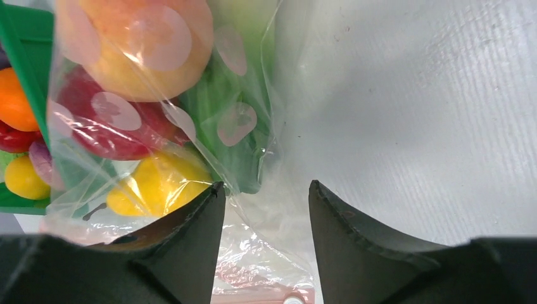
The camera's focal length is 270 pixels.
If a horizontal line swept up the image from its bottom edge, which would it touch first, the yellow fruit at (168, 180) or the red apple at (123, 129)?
the yellow fruit
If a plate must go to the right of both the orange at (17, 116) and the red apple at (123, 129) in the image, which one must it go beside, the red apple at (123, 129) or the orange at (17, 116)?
the red apple
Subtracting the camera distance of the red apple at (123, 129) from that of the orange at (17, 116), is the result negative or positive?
positive
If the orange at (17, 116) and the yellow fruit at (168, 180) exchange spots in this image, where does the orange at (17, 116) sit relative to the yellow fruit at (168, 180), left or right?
right
